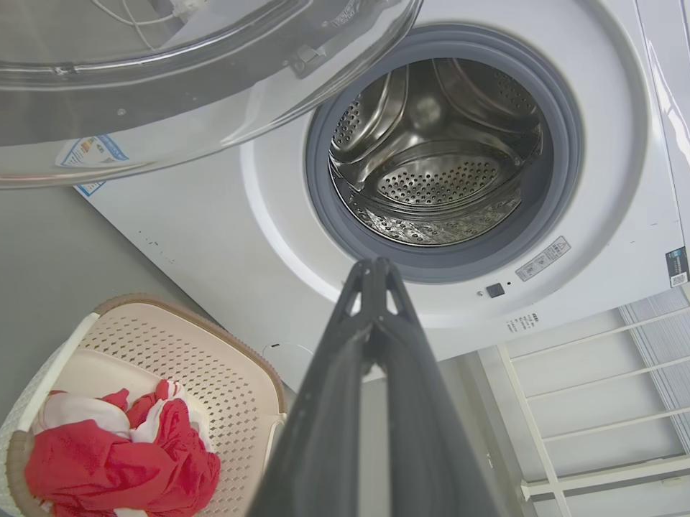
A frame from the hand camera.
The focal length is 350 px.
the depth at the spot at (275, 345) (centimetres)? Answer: The camera is 66.3 cm from the spot at (275, 345).
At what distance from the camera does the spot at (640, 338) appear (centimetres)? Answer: 153.9 cm or so.
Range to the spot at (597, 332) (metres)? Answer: Maybe 1.644 m.
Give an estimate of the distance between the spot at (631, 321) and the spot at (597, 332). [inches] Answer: Estimated: 6.2 in.
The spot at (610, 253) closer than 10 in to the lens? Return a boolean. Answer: False
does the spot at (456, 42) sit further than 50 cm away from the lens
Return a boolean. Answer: False
